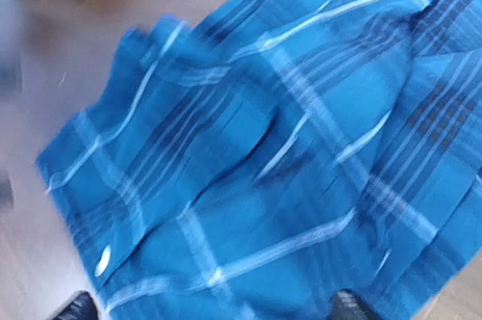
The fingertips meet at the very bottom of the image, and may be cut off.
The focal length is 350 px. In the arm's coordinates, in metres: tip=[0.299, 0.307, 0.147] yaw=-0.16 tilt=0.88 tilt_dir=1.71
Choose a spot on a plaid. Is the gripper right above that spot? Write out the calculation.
Plaid: pixel (308, 149)
Where the gripper would land: (277, 291)
Offset right in the image ≈ 0.025 m
Offset up in the image ≈ 0.079 m
Image right, in the arm's axes = (cos(yaw), sin(yaw)) = (cos(-0.16), sin(-0.16)) = (0.987, -0.159)
Image up, in the arm's axes = (-sin(yaw), cos(yaw)) = (0.159, 0.987)
Move = offset right × image right + offset up × image up = 0.025 × (0.987, -0.159) + 0.079 × (0.159, 0.987) = (0.037, 0.074) m
Target = tip + move = (0.299, 0.307) + (0.037, 0.074) = (0.336, 0.381) m
Length of the move = √(0.037² + 0.074²) = 0.083 m
Lined up (within 0.02 m)? 0.083 ≥ 0.02, so no
